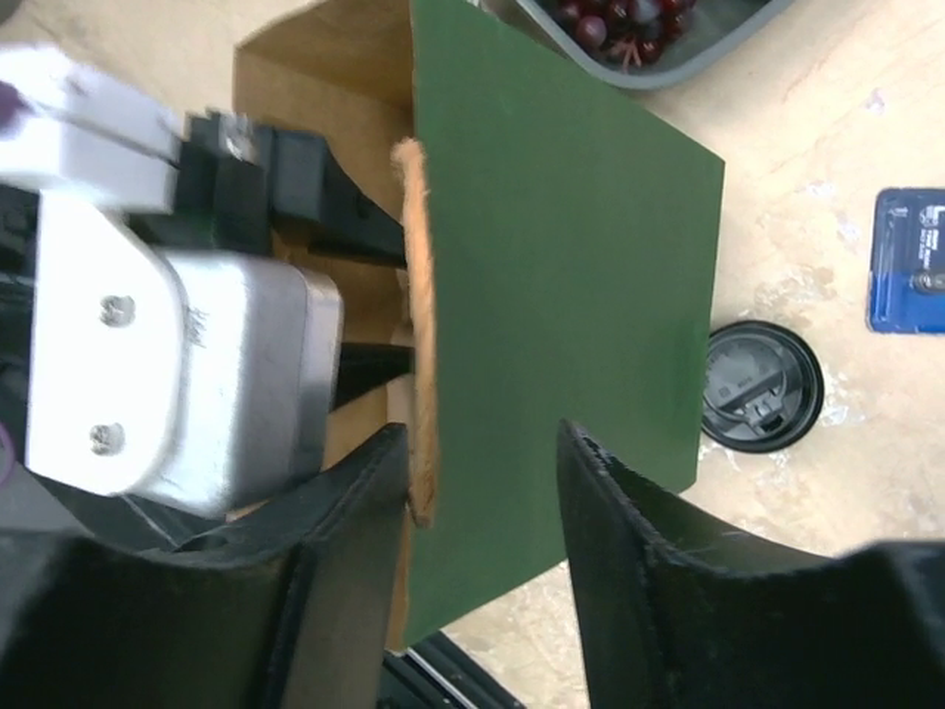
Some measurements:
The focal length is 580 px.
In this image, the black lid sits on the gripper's right.
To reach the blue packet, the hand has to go right.
